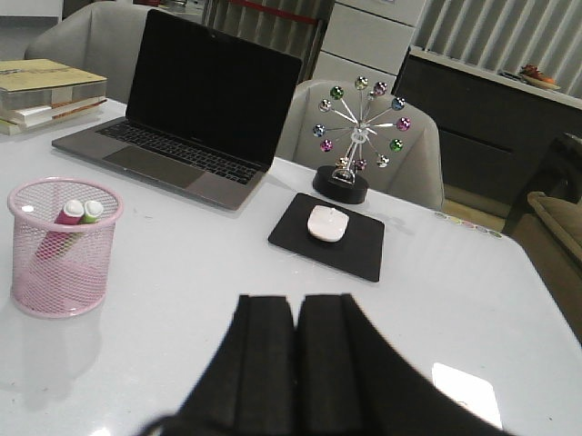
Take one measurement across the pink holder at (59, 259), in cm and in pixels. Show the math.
Physical size: about 12.7 cm
Edges: (65, 178), (65, 316)
Apparent size = 316 - 178 = 138 px
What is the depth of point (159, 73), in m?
0.84
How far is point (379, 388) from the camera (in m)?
0.07
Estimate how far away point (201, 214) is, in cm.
63.4
